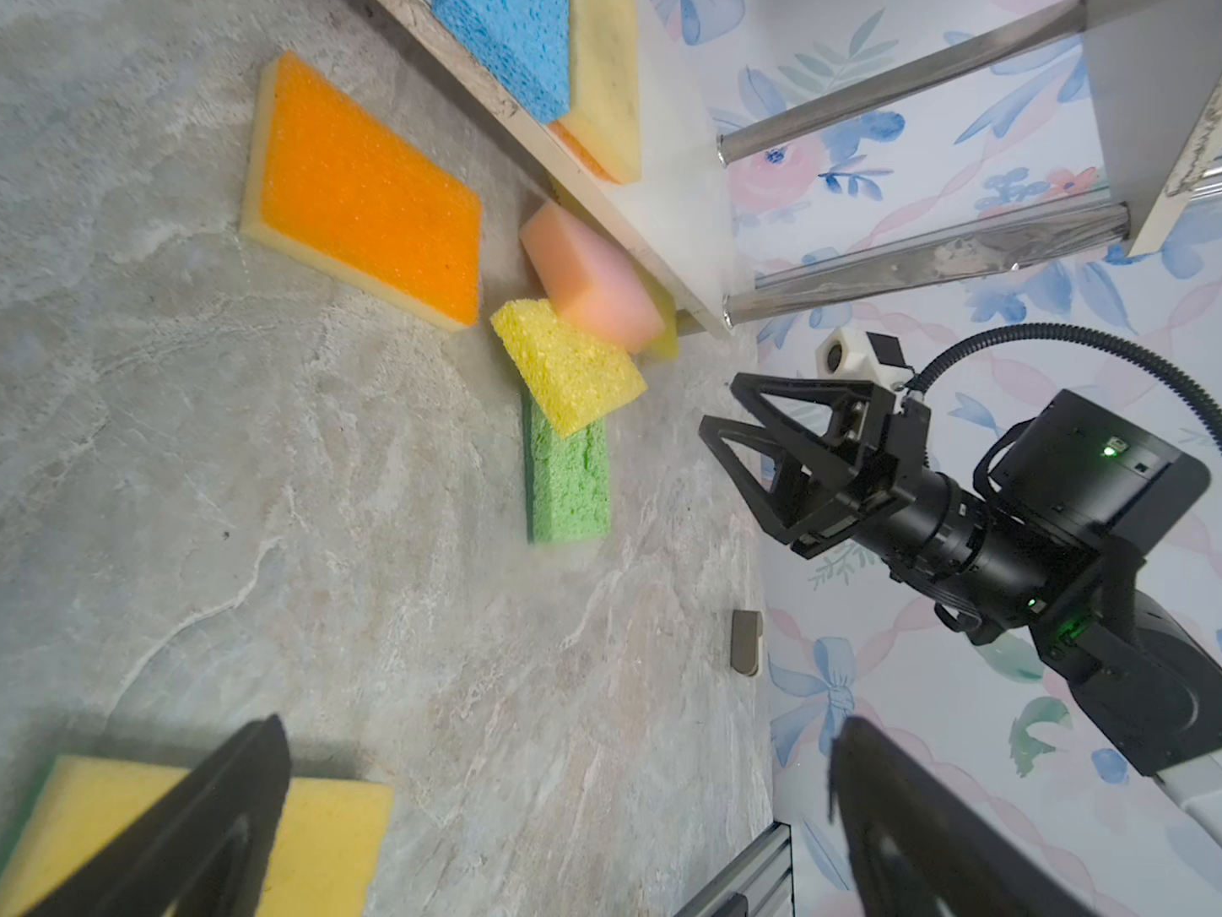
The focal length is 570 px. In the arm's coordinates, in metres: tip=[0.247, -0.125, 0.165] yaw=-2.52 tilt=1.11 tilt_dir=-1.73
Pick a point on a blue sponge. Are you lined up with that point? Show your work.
Blue sponge: pixel (505, 3)
Going straight down, the gripper lands at: (146, 666)
Offset right in the image ≈ 0.069 m
Offset up in the image ≈ 0.247 m
Image right, in the arm's axes = (cos(yaw), sin(yaw)) = (cos(-2.52), sin(-2.52)) = (-0.813, -0.582)
Image up, in the arm's axes = (-sin(yaw), cos(yaw)) = (0.582, -0.813)
Move = offset right × image right + offset up × image up = 0.069 × (-0.813, -0.582) + 0.247 × (0.582, -0.813) = (0.088, -0.241) m
Goal = tip + move = (0.247, -0.125) + (0.088, -0.241) = (0.335, -0.366) m
Distance to move = √(0.088² + (-0.241)²) = 0.257 m
Lined up (within 0.02 m)? 0.257 ≥ 0.02, so no
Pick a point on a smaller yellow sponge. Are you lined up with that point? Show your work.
Smaller yellow sponge: pixel (579, 373)
Going straight down, the gripper lands at: (146, 666)
Offset right in the image ≈ 0.188 m
Offset up in the image ≈ 0.130 m
Image right, in the arm's axes = (cos(yaw), sin(yaw)) = (cos(-2.52), sin(-2.52)) = (-0.813, -0.582)
Image up, in the arm's axes = (-sin(yaw), cos(yaw)) = (0.582, -0.813)
Move = offset right × image right + offset up × image up = 0.188 × (-0.813, -0.582) + 0.130 × (0.582, -0.813) = (-0.077, -0.215) m
Goal = tip + move = (0.247, -0.125) + (-0.077, -0.215) = (0.170, -0.340) m
Distance to move = √((-0.077)² + (-0.215)²) = 0.228 m
Lined up (within 0.02 m)? 0.228 ≥ 0.02, so no
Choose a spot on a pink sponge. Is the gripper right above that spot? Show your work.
Pink sponge: pixel (590, 278)
Going straight down, the gripper lands at: (146, 666)
Offset right in the image ≈ 0.187 m
Offset up in the image ≈ 0.184 m
Image right, in the arm's axes = (cos(yaw), sin(yaw)) = (cos(-2.52), sin(-2.52)) = (-0.813, -0.582)
Image up, in the arm's axes = (-sin(yaw), cos(yaw)) = (0.582, -0.813)
Move = offset right × image right + offset up × image up = 0.187 × (-0.813, -0.582) + 0.184 × (0.582, -0.813) = (-0.045, -0.258) m
Goal = tip + move = (0.247, -0.125) + (-0.045, -0.258) = (0.202, -0.383) m
Distance to move = √((-0.045)² + (-0.258)²) = 0.262 m
Lined up (within 0.02 m)? 0.262 ≥ 0.02, so no
